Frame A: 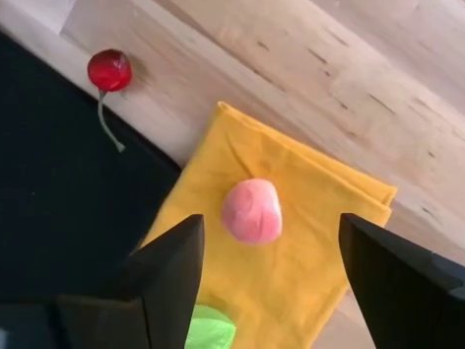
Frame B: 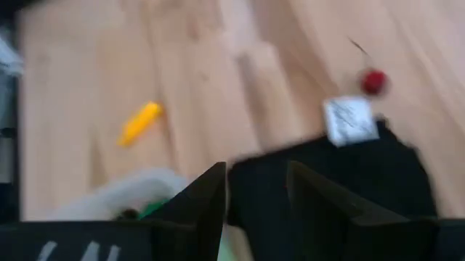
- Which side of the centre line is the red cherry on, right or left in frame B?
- right
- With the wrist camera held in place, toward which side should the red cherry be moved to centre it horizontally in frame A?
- right
